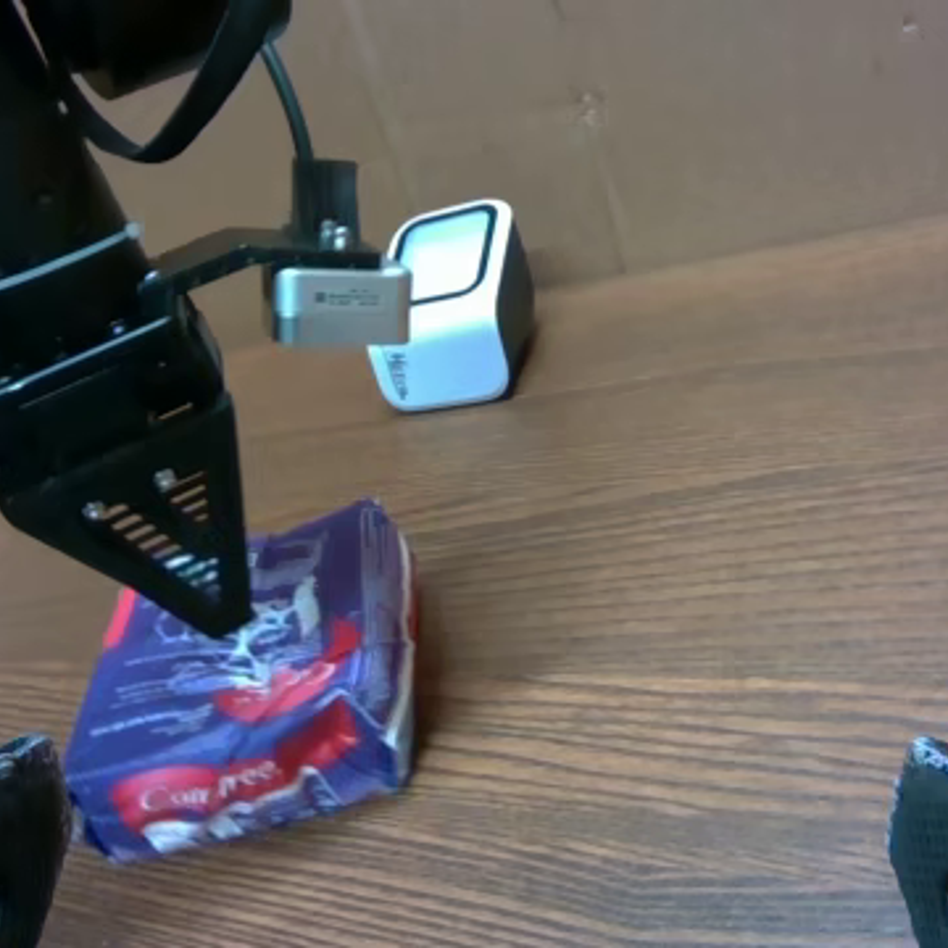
Question: Before grasping the purple packet, does the gripper need to go left?
Answer: Yes.

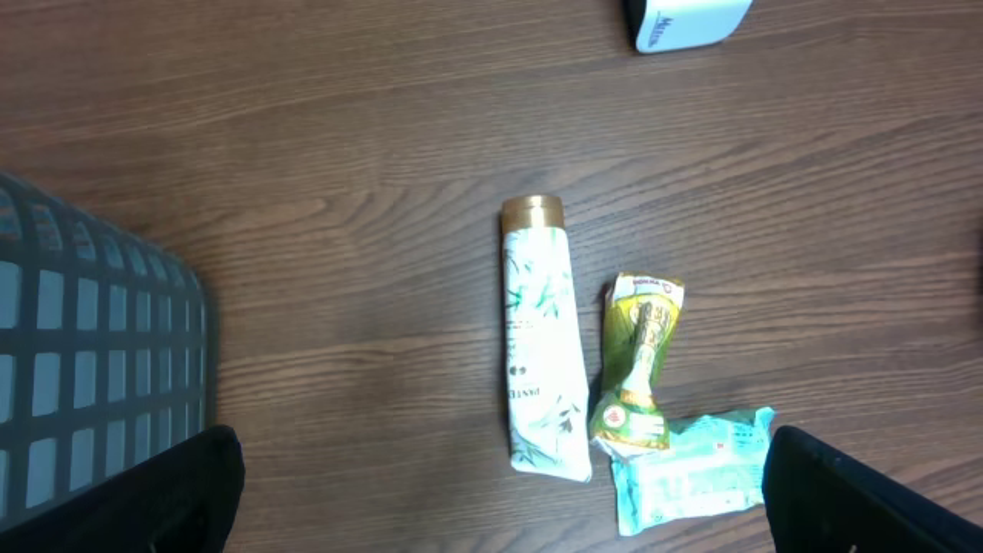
Question: Before grasping the gold cap, does the gripper need to go left?
Answer: No.

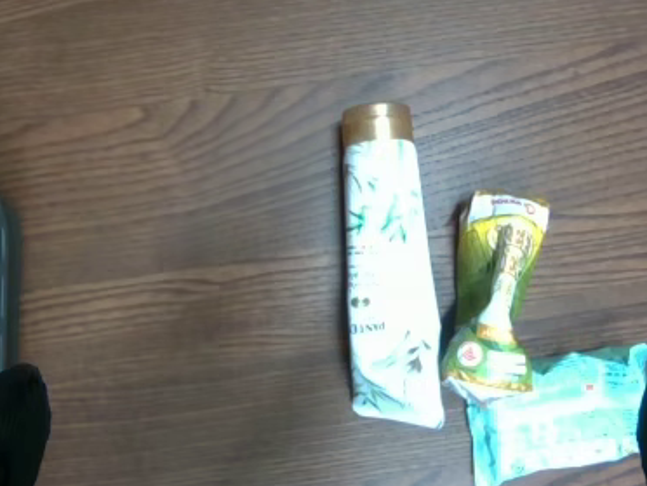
Question: Before grasping the gold cap, does the gripper need to go left?
Answer: No.

